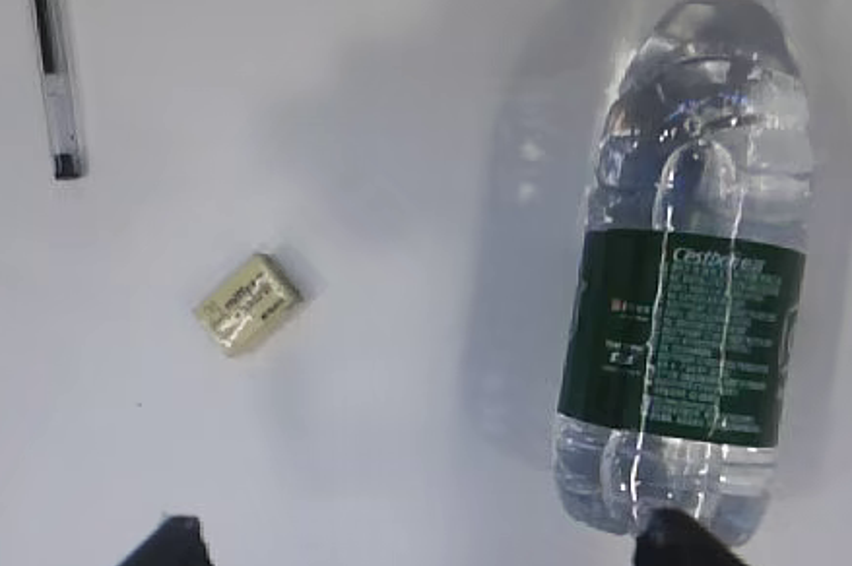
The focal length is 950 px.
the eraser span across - 1.3 inches
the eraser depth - 12.8 inches
